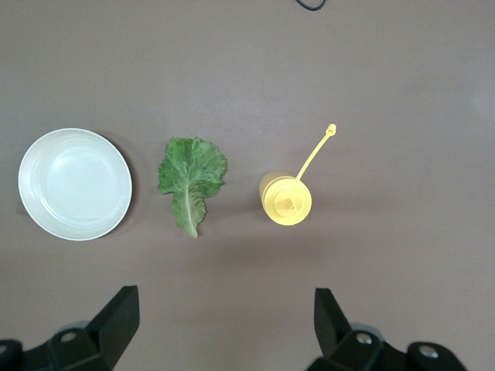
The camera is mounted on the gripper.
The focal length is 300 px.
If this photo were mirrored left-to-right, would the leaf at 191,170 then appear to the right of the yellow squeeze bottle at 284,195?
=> yes
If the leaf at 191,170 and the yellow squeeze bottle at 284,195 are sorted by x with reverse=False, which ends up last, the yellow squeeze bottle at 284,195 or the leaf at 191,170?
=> the yellow squeeze bottle
